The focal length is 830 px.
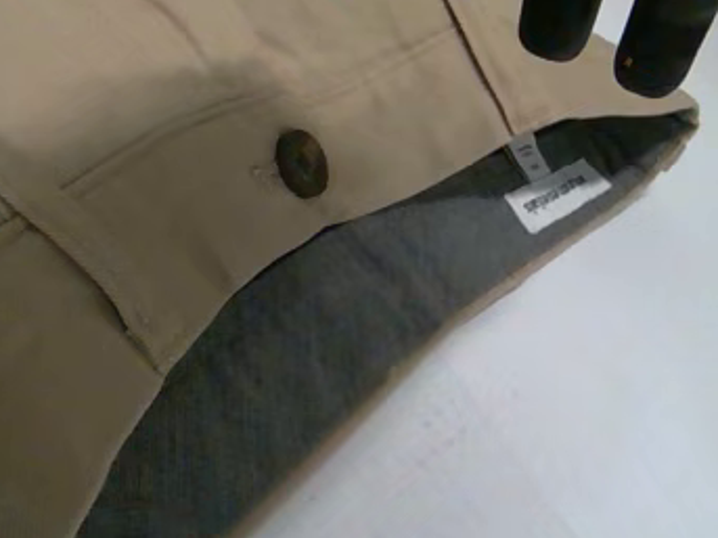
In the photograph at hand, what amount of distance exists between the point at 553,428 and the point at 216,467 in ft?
0.360

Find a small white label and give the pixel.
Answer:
[566, 197]

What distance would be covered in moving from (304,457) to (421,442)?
0.036 metres

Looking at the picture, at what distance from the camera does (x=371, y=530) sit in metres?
0.185

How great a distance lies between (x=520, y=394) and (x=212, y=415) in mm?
100

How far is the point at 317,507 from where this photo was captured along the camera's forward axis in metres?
0.180

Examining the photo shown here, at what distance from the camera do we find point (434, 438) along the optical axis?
0.211 m

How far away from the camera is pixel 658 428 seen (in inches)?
10.67

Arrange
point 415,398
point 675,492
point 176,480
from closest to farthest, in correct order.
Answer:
point 176,480
point 415,398
point 675,492

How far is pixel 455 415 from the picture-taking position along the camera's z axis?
220 mm

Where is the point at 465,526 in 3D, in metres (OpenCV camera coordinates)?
(0.025, 0.062, 0.201)

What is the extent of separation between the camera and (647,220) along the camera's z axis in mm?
353

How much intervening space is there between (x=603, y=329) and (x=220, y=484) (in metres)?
0.162

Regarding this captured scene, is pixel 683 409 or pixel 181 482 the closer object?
pixel 181 482

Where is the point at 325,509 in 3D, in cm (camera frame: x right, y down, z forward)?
(-0.7, 5.3, 18.1)

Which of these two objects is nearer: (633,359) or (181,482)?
(181,482)

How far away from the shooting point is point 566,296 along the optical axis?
0.282 metres

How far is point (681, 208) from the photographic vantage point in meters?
0.382
